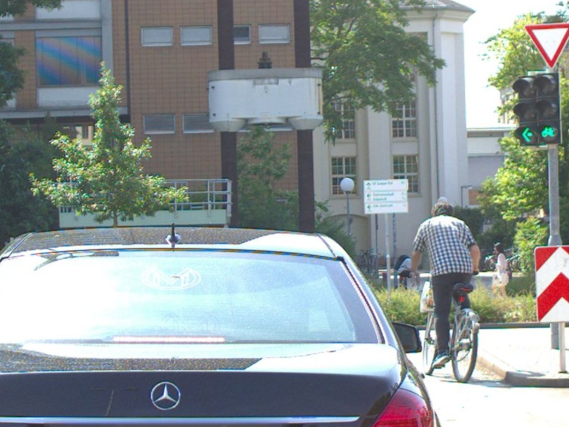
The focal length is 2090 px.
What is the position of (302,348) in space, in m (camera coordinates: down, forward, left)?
(0.42, 6.49, -0.06)

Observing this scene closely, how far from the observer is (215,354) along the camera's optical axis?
6406mm

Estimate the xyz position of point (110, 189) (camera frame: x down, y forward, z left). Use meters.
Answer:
(-0.56, 49.08, 4.10)

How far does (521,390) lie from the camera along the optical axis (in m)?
20.1

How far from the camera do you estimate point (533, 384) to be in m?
20.6

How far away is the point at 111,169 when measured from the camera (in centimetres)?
4806

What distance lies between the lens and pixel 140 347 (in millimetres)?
6350

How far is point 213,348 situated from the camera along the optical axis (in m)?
6.48

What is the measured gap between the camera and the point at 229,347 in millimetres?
6427

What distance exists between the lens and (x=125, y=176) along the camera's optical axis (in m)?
48.2

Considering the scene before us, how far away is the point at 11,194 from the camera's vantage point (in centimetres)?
6136
